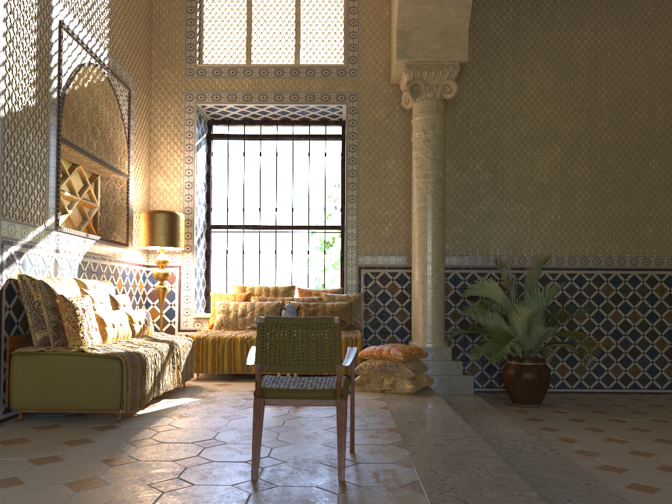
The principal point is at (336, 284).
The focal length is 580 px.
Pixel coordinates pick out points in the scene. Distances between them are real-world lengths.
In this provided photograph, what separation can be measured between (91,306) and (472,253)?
22.2 ft

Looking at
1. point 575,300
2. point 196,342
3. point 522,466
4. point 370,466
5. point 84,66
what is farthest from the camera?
point 575,300

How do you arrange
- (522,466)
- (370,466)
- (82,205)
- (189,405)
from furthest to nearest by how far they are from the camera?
(82,205) > (189,405) > (522,466) > (370,466)

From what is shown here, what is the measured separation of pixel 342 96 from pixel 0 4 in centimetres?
603

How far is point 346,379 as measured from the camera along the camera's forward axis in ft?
16.2

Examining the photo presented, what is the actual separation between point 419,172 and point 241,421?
18.3ft

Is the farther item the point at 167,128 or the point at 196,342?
the point at 167,128

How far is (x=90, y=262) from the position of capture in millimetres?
8320

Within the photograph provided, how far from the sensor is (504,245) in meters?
10.8

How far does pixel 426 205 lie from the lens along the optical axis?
32.4ft

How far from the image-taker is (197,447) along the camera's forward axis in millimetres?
5209

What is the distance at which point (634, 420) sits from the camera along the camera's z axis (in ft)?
27.1

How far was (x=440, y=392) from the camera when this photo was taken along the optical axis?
30.9 ft

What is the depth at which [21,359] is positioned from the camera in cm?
616

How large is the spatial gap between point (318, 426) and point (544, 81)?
8.20 m

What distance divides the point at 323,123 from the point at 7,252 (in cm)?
709

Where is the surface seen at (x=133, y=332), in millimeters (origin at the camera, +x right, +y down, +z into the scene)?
(-2752, 652, 7900)

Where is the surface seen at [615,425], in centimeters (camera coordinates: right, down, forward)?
(383, 193, 797)

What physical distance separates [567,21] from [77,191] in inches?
361

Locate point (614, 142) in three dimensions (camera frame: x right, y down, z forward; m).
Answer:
(5.18, -2.63, 10.80)

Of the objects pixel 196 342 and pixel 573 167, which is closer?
pixel 196 342

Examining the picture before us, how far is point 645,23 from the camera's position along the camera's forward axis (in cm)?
1085
